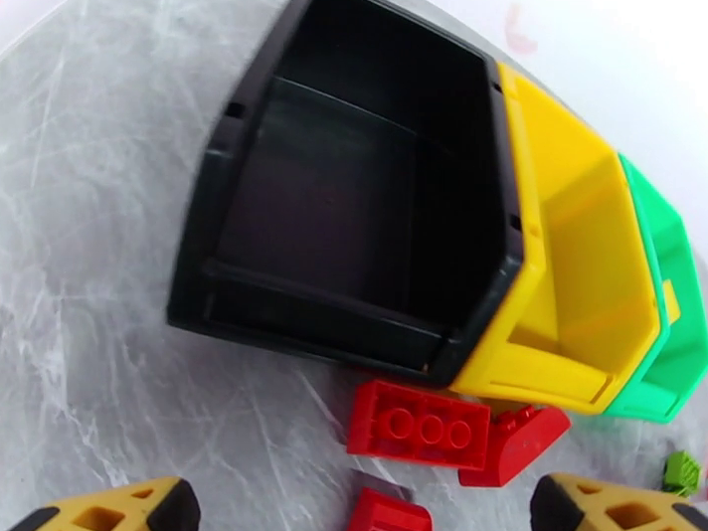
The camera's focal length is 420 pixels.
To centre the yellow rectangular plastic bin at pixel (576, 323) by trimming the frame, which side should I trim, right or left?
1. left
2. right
1
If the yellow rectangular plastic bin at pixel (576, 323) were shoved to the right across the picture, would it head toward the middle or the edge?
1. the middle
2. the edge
2
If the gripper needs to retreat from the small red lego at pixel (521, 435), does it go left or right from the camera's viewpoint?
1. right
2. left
2
